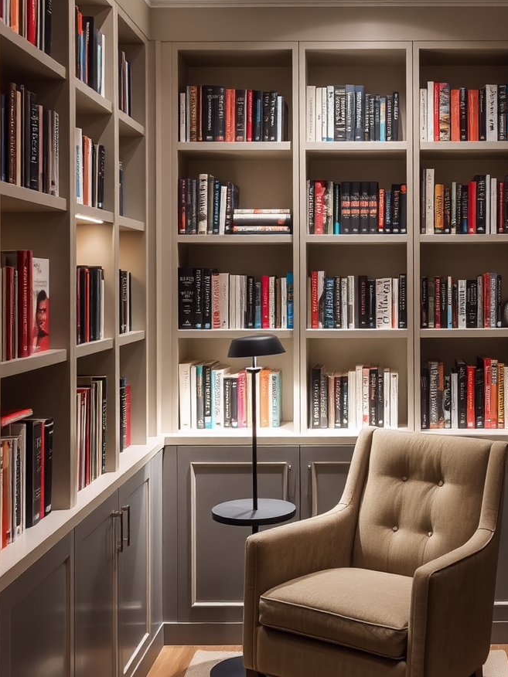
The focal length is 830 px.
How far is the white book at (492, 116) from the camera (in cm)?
363.5
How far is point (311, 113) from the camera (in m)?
3.64
